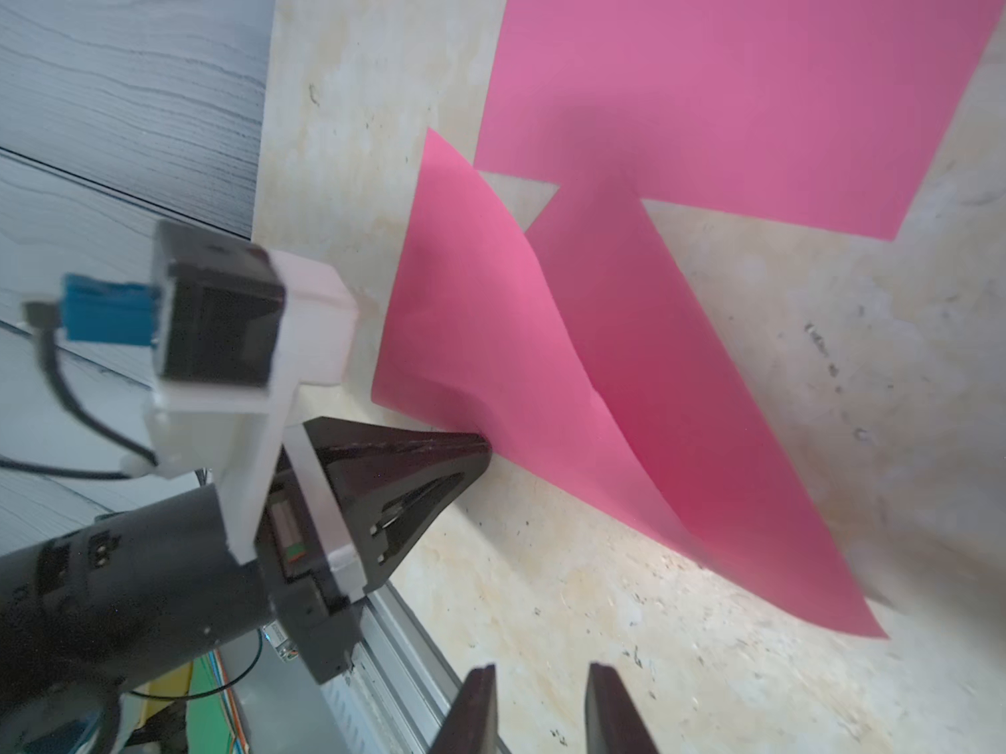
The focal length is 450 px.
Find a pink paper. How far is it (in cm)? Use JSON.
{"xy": [772, 109], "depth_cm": 13.8}
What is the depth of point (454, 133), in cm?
23.9
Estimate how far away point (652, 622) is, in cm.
17.3
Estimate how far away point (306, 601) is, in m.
0.142
